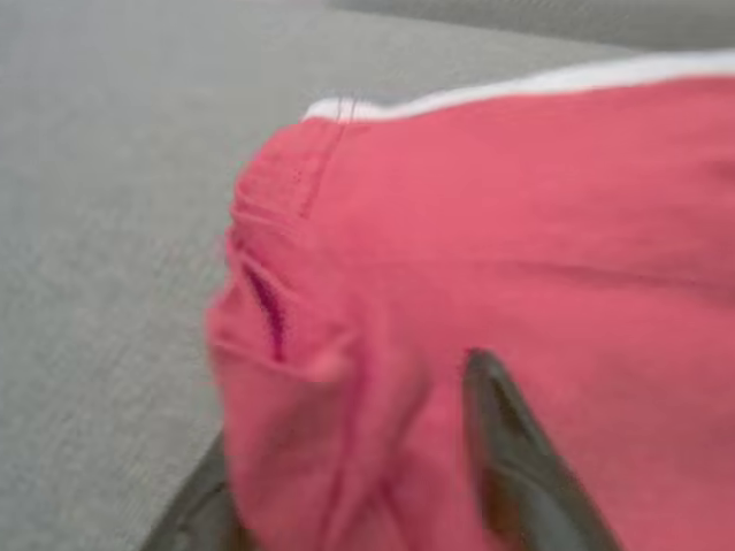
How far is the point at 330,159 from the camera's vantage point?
193mm

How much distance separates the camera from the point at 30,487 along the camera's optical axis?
0.14 m

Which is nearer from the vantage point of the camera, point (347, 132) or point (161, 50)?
point (347, 132)

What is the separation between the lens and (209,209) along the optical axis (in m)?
0.20

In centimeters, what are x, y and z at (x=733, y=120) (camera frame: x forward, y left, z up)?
(17.6, -11.2, 4.8)

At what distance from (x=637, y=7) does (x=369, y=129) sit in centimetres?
29.4

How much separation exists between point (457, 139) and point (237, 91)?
107 mm

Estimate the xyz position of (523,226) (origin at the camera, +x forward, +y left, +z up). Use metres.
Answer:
(0.165, -0.045, 0.014)

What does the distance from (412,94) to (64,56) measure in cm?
17.2

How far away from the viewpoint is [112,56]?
28.1cm

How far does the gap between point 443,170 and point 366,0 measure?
1.071 ft

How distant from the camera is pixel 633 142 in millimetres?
184

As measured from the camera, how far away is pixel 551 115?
20.1 centimetres

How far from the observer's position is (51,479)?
137 mm

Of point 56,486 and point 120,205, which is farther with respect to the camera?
point 120,205

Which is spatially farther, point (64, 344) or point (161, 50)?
point (161, 50)

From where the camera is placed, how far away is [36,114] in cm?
24.7
